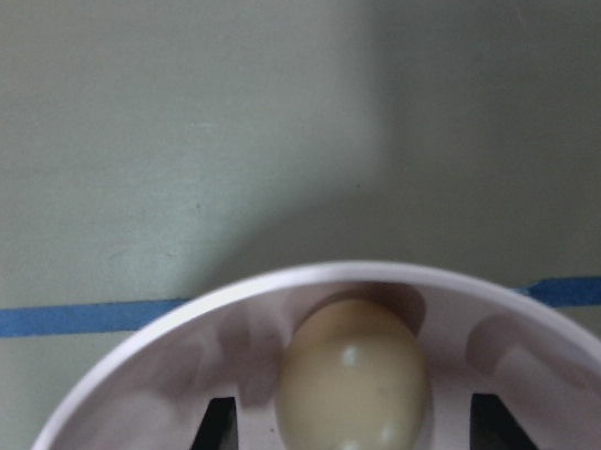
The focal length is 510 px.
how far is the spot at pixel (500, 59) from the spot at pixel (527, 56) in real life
8 mm.
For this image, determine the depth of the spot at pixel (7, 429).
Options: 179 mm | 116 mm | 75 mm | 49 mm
179 mm
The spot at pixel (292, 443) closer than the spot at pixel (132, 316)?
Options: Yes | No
Yes
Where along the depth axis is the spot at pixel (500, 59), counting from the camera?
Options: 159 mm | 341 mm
159 mm
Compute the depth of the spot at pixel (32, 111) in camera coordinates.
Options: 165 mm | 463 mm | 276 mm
165 mm
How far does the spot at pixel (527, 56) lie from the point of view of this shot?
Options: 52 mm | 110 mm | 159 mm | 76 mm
159 mm
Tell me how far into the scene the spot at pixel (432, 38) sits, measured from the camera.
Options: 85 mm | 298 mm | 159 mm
159 mm
